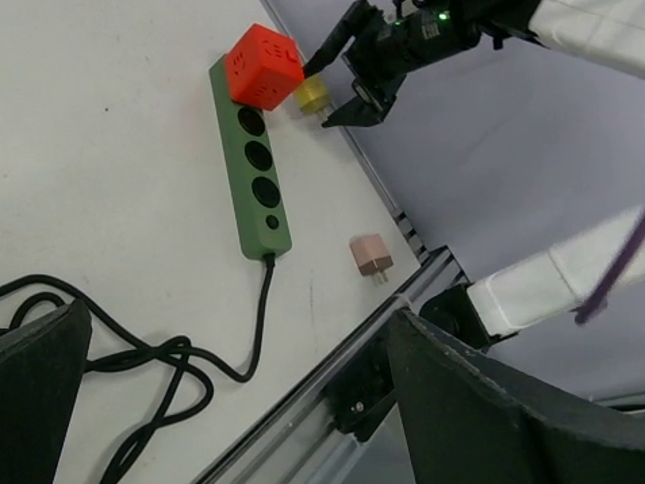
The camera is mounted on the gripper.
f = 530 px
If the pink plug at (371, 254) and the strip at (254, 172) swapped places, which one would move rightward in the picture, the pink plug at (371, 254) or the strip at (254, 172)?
The strip.
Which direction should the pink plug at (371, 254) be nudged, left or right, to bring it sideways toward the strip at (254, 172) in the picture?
Left.
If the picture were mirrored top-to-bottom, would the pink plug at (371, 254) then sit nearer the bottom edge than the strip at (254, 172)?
No.
